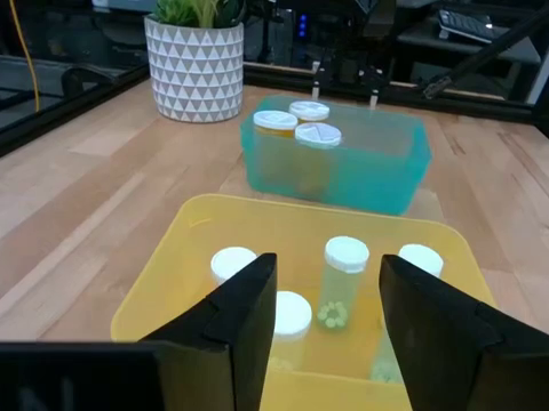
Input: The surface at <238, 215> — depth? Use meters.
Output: About 0.263 m.
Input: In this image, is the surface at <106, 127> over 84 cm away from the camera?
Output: No.
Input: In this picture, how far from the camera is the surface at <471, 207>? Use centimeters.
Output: About 40.1 cm.
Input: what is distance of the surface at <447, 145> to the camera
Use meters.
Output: About 0.541 m.
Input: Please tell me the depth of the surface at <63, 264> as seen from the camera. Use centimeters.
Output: About 29.1 cm.
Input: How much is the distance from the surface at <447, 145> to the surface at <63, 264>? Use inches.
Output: About 20.0 in.
